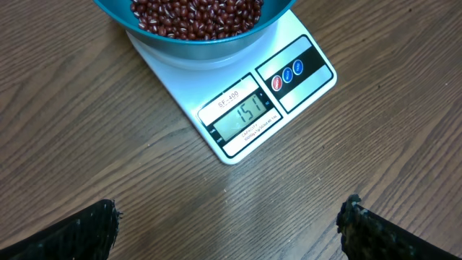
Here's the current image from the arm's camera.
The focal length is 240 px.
1. Which 3D move takes the display at (250, 108) to the white scale at (241, 93), stated as camera left/right, up/down and forward/back distances? Measure in m. Positive means left and up and forward.
0.009, 0.015, -0.001
2. Quick check: is the display more than 0.04 meters wide? (yes/no)
No.
